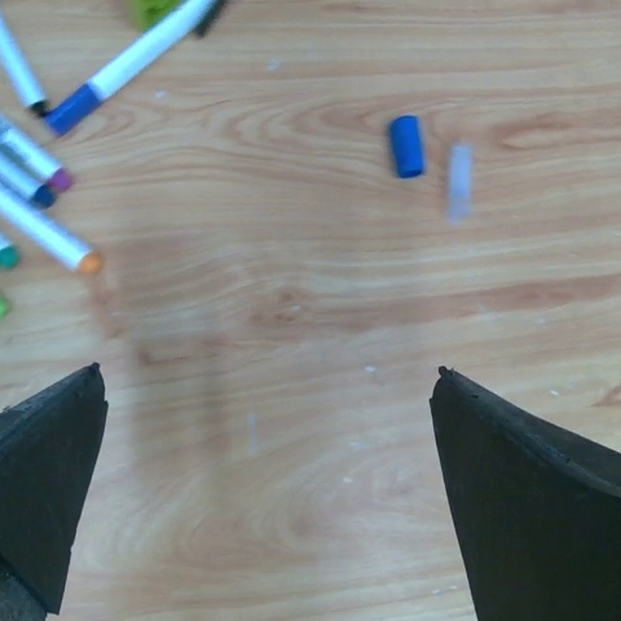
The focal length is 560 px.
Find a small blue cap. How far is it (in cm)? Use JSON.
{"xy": [408, 149], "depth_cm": 30.0}
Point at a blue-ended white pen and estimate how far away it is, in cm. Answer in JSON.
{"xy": [65, 119], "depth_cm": 28.0}
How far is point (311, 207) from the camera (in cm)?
30.2
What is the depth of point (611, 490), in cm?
7.5
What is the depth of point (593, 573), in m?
0.076
